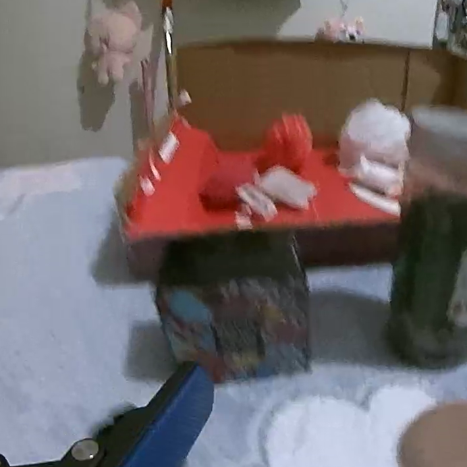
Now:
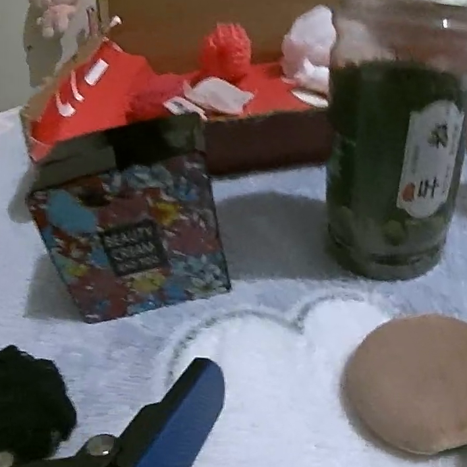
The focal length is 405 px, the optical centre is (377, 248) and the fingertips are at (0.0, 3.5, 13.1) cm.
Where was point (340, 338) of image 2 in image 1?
[396, 416]
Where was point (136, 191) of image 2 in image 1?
[247, 297]
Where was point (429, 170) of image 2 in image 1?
out of view
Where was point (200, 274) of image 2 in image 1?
[287, 359]
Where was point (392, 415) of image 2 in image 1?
out of view
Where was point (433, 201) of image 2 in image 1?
out of view
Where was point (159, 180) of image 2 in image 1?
[267, 291]
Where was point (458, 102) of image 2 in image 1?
out of view
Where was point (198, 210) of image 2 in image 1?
[296, 316]
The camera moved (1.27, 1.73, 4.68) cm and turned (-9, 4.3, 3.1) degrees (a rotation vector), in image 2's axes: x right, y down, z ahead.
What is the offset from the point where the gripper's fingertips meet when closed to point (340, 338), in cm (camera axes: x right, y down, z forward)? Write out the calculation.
In image 1: (396, 416)
Lens distortion: too large to triangulate
Depth ≈ 14.8 cm
Right of the camera = (x − centre x) × depth ÷ focal length = (340 − 377) × 14.8 ÷ 405 = -1.4 cm
Down from the camera = (y − centre y) × depth ÷ focal length = (338 − 248) × 14.8 ÷ 405 = 3.3 cm
Offset = (right, down, depth) − fingertips = (-1.4, 3.3, 14.8) − (0.0, 3.5, 13.1) = (-1.4, -0.2, 1.7) cm
Would the fingertips close on that exact spot? no
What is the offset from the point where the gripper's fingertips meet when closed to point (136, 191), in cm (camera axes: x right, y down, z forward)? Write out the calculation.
In image 1: (247, 297)
Lens distortion: too large to triangulate
Depth ≈ 11.6 cm
Right of the camera ≈ -8.0 cm
Down from the camera ≈ -1.9 cm
Offset = (right, down, depth) − fingertips = (-8.0, -1.9, 11.6) − (0.0, 3.5, 13.1) = (-8.0, -5.4, -1.5) cm
Would the fingertips close on that exact spot? no
